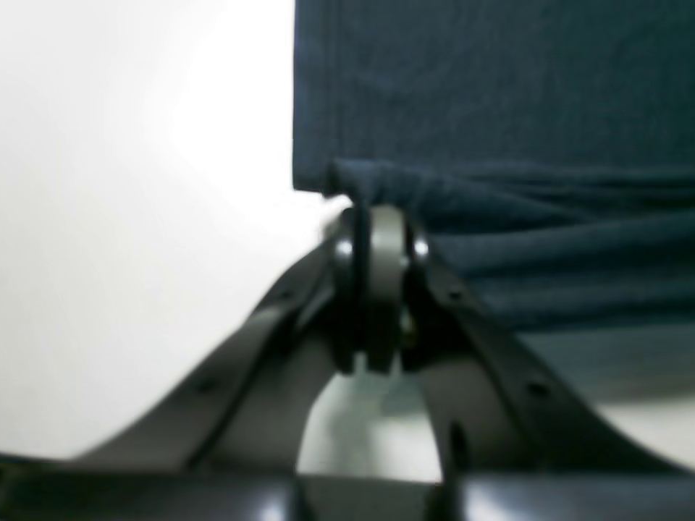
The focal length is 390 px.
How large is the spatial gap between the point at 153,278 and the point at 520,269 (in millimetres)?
147

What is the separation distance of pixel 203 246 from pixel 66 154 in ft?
0.23

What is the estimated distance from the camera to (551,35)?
0.18m

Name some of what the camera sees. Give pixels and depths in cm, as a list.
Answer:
- T-shirt [554, 108]: 17.3 cm
- bare white table [82, 216]: 16.5 cm

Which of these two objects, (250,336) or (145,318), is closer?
(250,336)

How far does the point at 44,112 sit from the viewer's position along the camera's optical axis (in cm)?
17.3

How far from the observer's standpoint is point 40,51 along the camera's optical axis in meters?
0.18

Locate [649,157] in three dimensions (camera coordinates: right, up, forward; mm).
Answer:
(133, 46, 164)

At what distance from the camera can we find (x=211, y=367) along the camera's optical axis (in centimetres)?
6.7

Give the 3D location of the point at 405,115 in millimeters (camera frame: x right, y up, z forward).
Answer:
(26, 65, 174)

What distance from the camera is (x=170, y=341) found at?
15.6 centimetres

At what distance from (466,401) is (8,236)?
0.601 feet

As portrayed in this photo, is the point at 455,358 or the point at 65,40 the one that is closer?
the point at 455,358

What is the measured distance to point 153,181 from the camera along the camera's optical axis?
169 mm

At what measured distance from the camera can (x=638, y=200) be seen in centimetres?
16.1

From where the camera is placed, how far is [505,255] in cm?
15.4

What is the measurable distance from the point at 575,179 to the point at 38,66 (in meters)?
0.24
